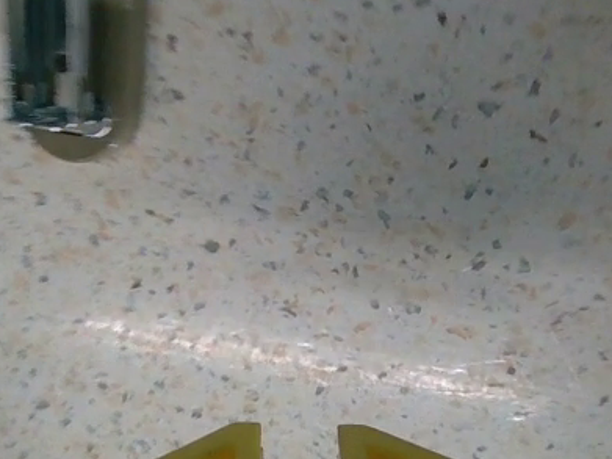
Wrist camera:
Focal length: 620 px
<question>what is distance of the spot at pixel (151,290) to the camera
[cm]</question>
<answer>15.5 centimeters</answer>
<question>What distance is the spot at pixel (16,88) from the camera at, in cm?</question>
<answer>13.0 centimeters</answer>
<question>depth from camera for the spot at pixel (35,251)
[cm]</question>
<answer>15.7 centimeters</answer>
